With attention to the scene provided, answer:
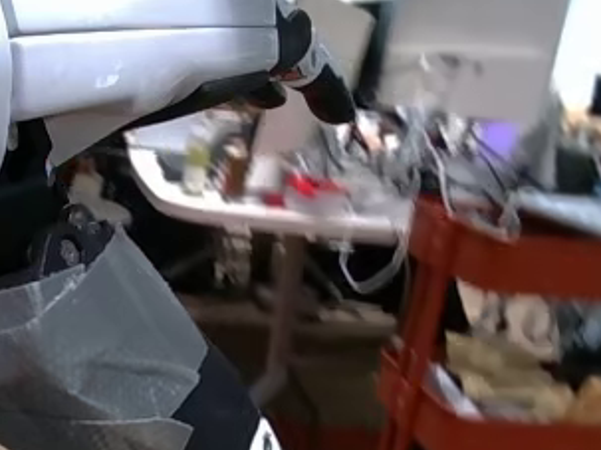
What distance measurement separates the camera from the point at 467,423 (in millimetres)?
1268

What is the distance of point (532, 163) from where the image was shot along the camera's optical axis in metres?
1.654

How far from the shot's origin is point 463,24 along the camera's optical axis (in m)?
1.775

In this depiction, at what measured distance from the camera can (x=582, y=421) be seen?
132.3cm

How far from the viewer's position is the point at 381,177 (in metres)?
1.710

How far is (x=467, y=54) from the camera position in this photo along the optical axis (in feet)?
5.757

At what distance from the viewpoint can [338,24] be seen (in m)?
1.767

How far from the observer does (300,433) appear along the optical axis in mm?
2294

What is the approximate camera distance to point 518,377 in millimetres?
1471

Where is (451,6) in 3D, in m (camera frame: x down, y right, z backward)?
(-0.462, 0.314, -1.805)
